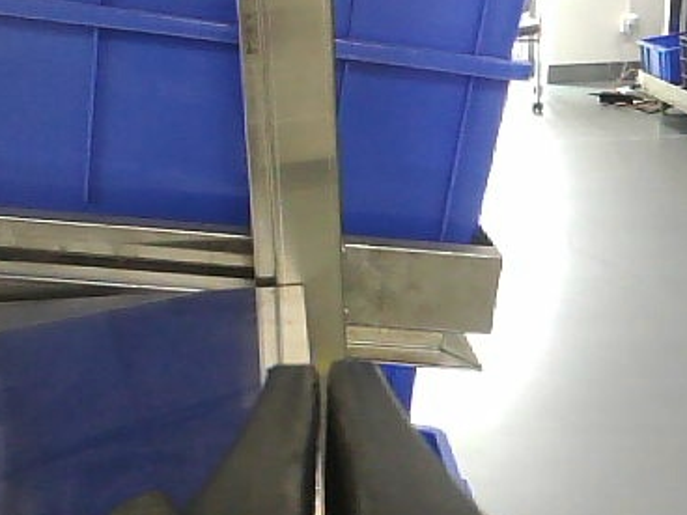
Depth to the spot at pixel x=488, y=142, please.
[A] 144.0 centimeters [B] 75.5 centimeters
B
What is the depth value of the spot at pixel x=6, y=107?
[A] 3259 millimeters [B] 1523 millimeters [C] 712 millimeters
C
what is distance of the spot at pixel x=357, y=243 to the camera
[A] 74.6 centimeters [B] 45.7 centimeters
A
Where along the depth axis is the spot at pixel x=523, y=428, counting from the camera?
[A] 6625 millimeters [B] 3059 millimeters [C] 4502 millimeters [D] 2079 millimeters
D
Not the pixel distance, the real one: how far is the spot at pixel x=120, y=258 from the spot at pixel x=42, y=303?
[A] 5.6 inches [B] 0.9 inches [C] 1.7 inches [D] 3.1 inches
D
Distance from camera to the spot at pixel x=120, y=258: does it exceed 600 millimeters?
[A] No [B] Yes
B
